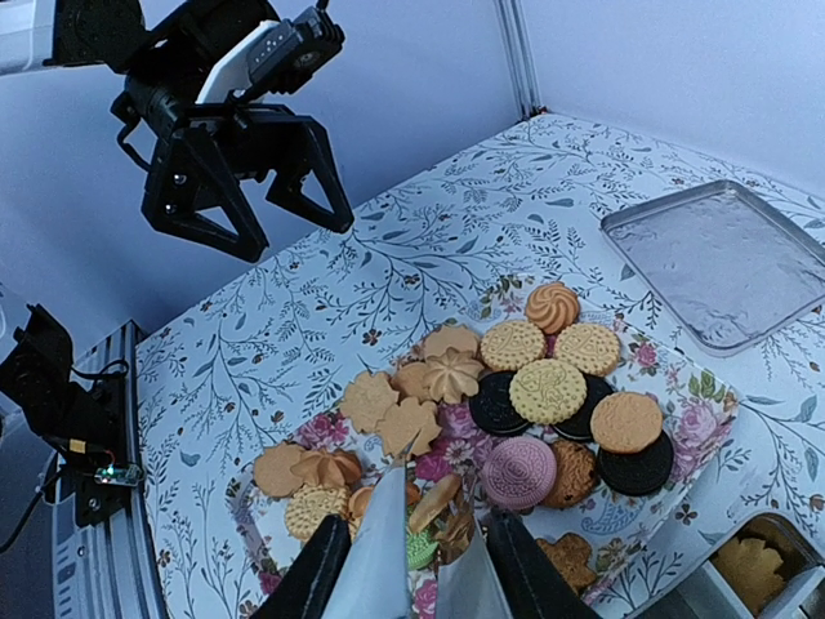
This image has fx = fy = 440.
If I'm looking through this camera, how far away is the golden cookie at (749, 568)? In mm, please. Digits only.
143

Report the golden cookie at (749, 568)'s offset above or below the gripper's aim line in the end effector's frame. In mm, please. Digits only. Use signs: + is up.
-88

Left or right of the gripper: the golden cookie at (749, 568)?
right

